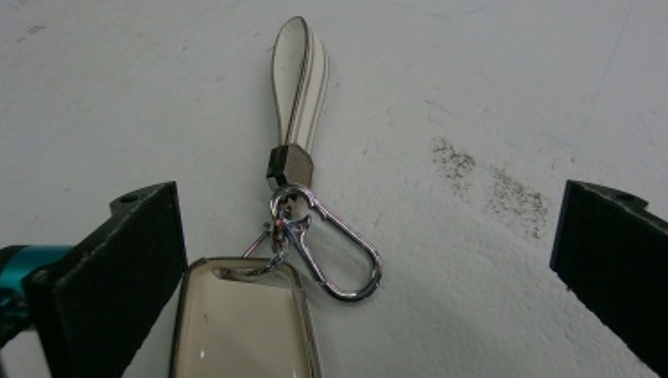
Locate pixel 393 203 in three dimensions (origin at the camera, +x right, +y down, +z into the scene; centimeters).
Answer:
(2.3, 0.5, 15.0)

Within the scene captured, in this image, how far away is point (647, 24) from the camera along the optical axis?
0.733 feet

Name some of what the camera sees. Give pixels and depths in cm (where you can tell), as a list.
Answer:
- silver carabiner [332, 255]: 13.7 cm
- clear key fob case [242, 337]
- white strap [298, 65]: 16.7 cm

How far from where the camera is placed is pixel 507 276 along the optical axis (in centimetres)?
13.6

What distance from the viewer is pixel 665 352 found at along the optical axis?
7.0 cm

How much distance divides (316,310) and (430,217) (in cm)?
5.5

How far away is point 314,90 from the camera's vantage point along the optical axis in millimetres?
160

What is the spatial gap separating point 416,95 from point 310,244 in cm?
9.1

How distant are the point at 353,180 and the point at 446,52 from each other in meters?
0.10

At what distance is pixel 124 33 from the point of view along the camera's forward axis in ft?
0.65

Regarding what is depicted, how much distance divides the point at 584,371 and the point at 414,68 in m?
0.14

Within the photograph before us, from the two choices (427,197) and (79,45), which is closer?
(427,197)

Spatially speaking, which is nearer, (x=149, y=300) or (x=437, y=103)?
(x=149, y=300)

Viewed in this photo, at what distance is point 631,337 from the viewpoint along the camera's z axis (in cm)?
7.6

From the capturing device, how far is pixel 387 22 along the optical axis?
0.21 metres

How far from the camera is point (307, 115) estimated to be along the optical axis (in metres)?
0.15

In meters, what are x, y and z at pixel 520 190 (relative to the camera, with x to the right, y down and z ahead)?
(0.074, 0.001, 0.156)

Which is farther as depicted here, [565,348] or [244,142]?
[244,142]
